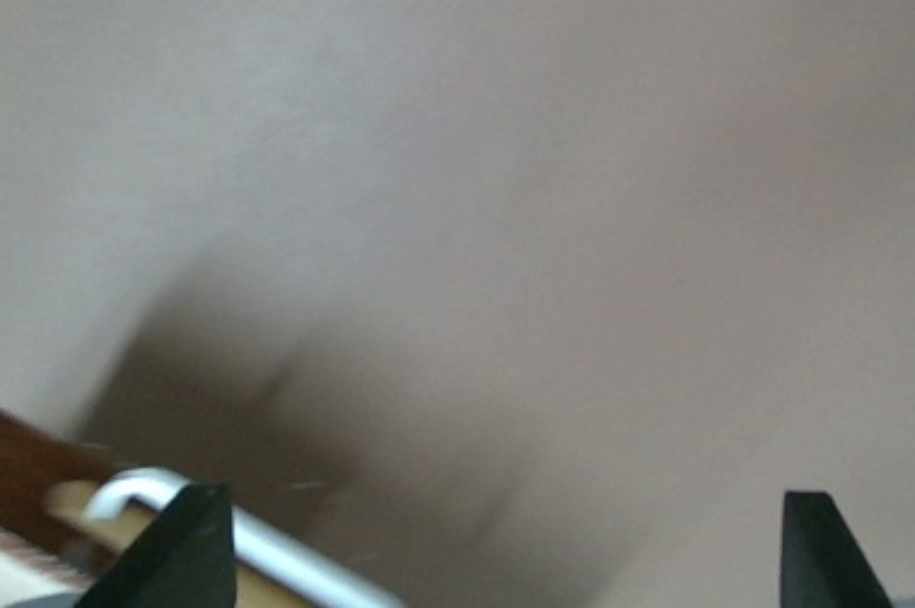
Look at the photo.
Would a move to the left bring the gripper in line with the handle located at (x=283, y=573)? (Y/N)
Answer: Y
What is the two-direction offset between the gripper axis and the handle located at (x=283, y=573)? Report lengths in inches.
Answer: 5.3in to the left, 6.8in down
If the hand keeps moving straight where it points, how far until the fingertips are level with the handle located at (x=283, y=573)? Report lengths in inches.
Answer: 11.2in
